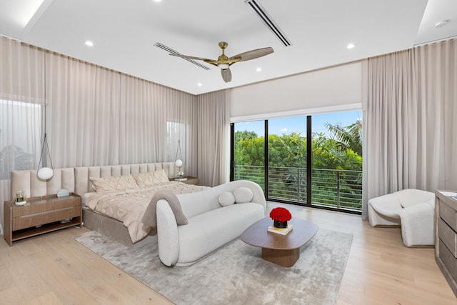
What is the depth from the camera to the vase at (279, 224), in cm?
261.1
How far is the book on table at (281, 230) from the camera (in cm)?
256.3
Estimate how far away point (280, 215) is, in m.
2.59
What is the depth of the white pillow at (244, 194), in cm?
369.5
